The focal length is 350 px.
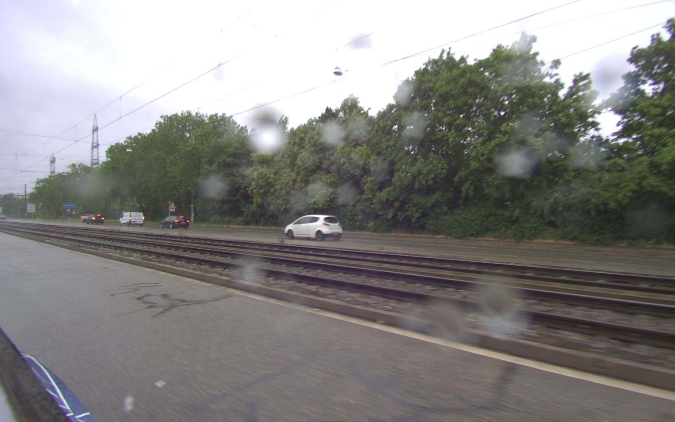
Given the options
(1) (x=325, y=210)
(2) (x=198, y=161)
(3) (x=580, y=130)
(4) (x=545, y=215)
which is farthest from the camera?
(2) (x=198, y=161)

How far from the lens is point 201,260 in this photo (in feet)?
40.6

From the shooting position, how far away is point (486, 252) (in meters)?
17.5

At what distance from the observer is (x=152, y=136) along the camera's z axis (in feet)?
193

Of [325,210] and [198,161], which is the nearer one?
[325,210]

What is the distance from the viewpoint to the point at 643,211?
654 inches

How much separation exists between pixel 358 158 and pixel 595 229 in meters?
16.8

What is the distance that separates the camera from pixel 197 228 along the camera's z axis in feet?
158

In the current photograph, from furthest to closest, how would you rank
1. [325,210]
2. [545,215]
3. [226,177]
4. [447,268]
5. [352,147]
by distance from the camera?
[226,177] → [352,147] → [325,210] → [545,215] → [447,268]

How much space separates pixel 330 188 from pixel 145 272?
22.5 meters

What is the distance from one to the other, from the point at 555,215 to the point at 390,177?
13194 mm

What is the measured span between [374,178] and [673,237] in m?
18.3

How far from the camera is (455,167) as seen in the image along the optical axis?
2356cm

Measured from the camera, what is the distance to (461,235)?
2222 centimetres

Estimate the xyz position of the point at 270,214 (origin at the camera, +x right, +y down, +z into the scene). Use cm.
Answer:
(-667, 47, 3792)

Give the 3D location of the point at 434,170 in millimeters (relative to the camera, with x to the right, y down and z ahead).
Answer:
(6853, -2579, 23529)

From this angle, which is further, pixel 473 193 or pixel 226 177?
pixel 226 177

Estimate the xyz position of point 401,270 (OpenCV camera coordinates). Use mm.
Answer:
(1777, 1530, 9008)

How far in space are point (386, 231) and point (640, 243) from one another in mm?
14881

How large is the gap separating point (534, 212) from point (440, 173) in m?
5.87

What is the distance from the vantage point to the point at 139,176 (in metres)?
56.9

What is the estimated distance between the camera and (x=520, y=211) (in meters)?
20.3

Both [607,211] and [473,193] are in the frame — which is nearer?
[607,211]
